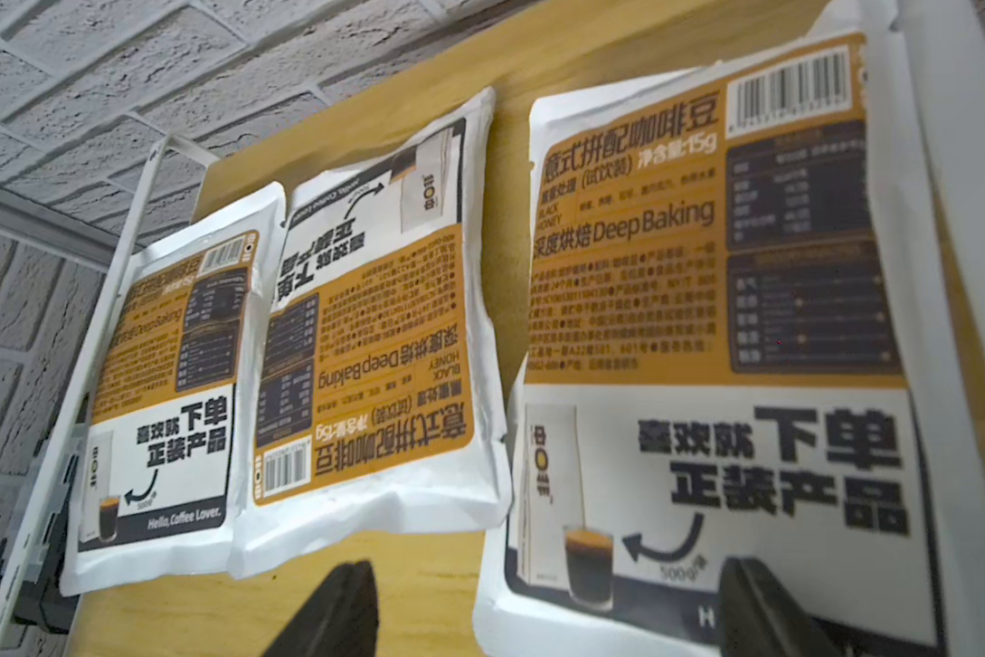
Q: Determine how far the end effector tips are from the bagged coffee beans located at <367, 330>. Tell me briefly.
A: The gap is 10.0 cm.
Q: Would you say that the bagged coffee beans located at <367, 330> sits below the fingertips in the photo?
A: No.
